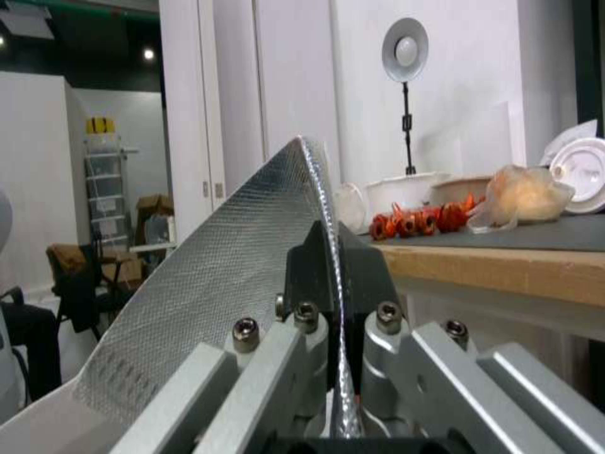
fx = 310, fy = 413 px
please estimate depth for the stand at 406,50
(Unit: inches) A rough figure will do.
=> 32 inches.
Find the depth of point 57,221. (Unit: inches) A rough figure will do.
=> 109 inches.
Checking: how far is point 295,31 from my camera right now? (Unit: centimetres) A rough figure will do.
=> 147 centimetres.
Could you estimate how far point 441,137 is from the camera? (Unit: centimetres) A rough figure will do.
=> 107 centimetres.
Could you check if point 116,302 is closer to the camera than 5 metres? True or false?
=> True.
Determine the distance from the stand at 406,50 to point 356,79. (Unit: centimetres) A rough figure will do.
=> 68 centimetres.
